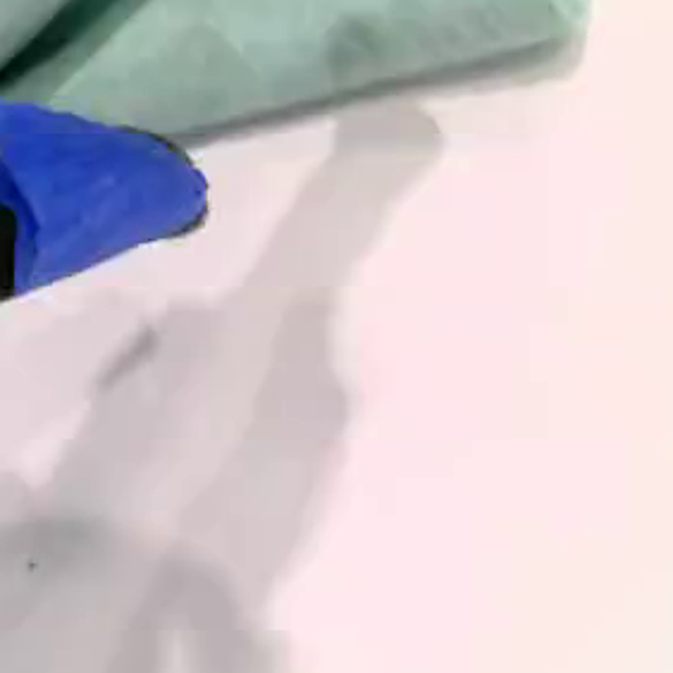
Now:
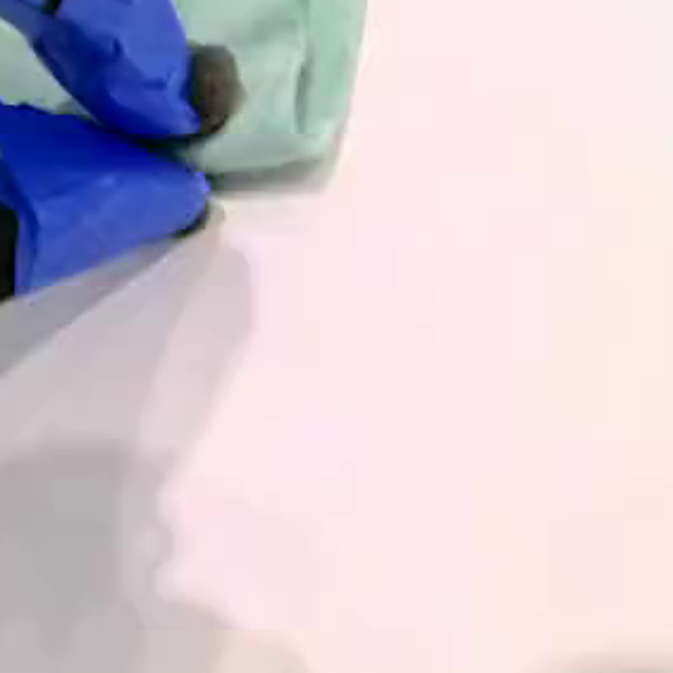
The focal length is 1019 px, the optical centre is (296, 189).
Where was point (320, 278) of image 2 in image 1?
[524, 260]
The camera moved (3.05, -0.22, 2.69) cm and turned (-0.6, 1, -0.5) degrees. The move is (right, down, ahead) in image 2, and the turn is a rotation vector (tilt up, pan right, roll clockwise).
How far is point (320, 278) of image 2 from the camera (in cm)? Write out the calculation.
Match in image 1: (524, 260)
Lens distortion: too large to triangulate
Depth by eye ≈ 14.0 cm
